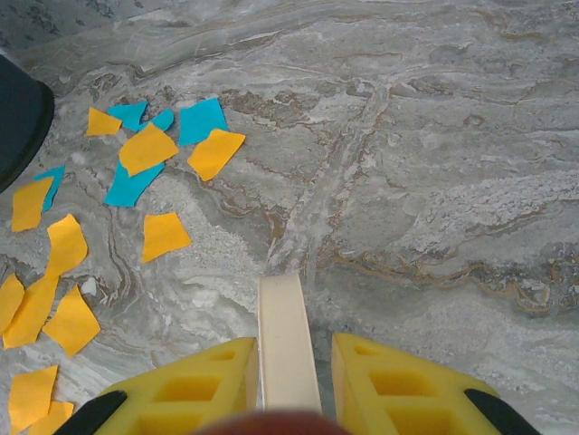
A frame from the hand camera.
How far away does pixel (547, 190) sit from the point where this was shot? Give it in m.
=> ~0.239 m
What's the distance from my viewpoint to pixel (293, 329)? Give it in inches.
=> ~6.2 in
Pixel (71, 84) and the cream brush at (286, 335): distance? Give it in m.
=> ~0.538 m
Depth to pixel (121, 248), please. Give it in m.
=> ~0.348 m
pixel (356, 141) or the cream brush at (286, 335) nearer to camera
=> the cream brush at (286, 335)
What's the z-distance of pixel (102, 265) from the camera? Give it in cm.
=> ~34.7 cm
